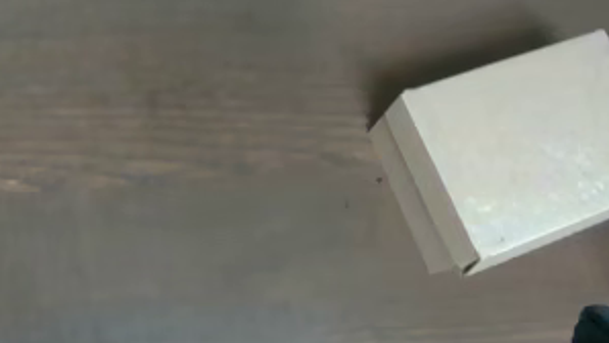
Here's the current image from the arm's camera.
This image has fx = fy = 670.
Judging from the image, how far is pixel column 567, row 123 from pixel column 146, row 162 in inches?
Taking depth into account, pixel column 567, row 123 and pixel column 146, row 162 are 13.7 in apart.
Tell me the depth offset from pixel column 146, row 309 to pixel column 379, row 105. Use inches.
How much farther pixel column 379, row 105 is than pixel column 146, row 309 from the camera: 3.6 in.
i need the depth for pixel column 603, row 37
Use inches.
The depth at pixel column 603, row 37 is 22.5 in.
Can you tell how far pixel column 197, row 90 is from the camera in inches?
The estimated depth of pixel column 197, row 90 from the camera is 23.6 in.
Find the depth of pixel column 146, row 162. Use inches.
Measured from the camera, pixel column 146, row 162 is 22.5 in away.
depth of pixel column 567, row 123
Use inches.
Pixel column 567, row 123 appears at a camera distance of 21.2 in.
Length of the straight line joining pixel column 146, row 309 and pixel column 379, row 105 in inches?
A straight line from pixel column 146, row 309 to pixel column 379, row 105 would be 10.9 in long.
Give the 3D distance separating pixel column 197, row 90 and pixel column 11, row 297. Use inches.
The Euclidean distance from pixel column 197, row 90 to pixel column 11, row 297 measures 9.2 in.
